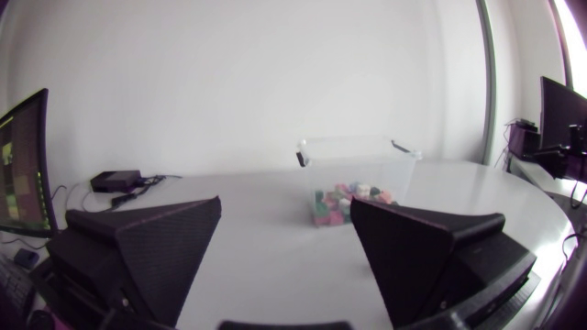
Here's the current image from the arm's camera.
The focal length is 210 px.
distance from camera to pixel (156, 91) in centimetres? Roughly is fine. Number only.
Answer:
70
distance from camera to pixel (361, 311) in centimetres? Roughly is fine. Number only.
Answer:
23
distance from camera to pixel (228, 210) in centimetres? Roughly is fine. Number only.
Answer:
55
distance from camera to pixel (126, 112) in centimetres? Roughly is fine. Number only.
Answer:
70
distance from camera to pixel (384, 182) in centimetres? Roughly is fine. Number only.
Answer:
43
